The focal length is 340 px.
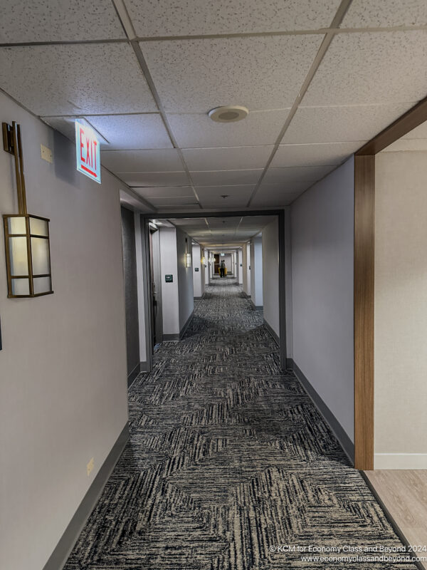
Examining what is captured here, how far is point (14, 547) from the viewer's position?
1.24 metres

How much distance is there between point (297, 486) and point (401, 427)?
0.78 m

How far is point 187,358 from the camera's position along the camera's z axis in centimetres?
502

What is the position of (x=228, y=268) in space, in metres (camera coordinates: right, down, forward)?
(1.43, -1.56, 31.89)

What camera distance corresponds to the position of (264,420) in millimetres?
3021

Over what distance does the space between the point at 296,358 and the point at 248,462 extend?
1.96m

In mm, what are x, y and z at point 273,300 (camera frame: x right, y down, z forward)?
(1078, 274, 6121)

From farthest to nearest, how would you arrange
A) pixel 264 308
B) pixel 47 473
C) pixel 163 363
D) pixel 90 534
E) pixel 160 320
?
pixel 264 308, pixel 160 320, pixel 163 363, pixel 90 534, pixel 47 473

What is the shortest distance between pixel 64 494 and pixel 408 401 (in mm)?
2096

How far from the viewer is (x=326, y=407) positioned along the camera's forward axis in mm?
2928

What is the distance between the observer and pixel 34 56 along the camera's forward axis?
1.08 meters

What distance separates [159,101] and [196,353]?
4.25 metres

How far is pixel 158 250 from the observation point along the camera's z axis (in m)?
5.94

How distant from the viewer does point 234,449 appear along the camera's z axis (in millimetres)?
2568

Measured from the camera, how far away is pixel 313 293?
3.30 m

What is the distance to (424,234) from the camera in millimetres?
2188

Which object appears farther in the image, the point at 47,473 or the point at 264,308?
the point at 264,308

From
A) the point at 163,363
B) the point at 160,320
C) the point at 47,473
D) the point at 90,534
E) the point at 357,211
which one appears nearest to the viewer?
the point at 47,473

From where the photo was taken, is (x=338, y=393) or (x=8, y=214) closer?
(x=8, y=214)

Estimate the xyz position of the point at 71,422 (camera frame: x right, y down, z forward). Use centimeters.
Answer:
(-73, 70, 175)

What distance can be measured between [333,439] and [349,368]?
689mm

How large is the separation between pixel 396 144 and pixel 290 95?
1.02 m

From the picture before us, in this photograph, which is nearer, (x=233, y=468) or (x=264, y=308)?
(x=233, y=468)
